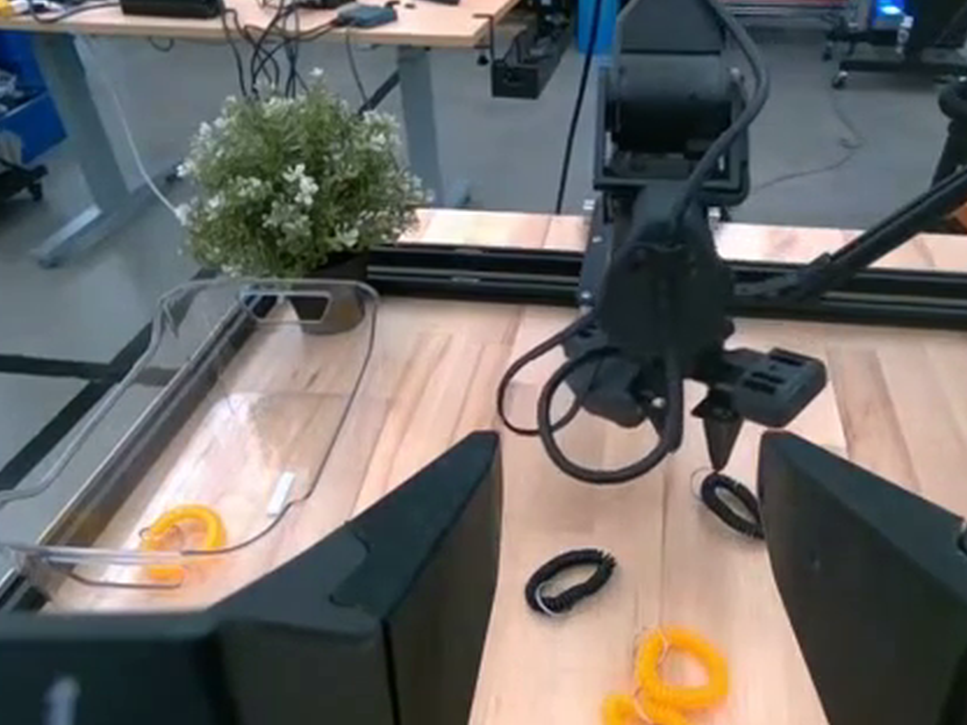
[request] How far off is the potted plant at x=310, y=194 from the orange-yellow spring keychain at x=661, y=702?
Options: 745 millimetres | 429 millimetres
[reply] 429 millimetres
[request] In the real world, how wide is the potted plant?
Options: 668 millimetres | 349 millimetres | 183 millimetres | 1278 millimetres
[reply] 183 millimetres
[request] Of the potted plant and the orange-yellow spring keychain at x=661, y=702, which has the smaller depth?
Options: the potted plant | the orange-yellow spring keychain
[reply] the orange-yellow spring keychain
